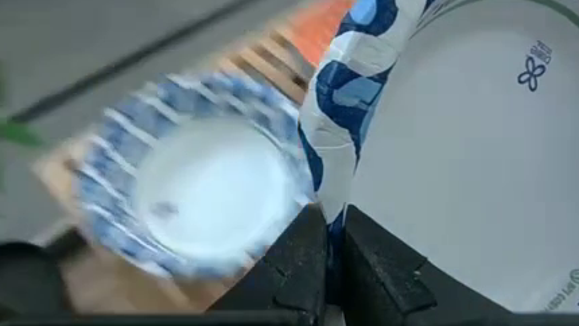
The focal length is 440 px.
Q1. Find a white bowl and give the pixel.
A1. (193, 191)

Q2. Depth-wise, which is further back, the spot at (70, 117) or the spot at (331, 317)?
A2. The spot at (70, 117) sits farther back.

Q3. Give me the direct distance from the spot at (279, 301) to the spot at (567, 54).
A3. Looks like 15.6 centimeters.

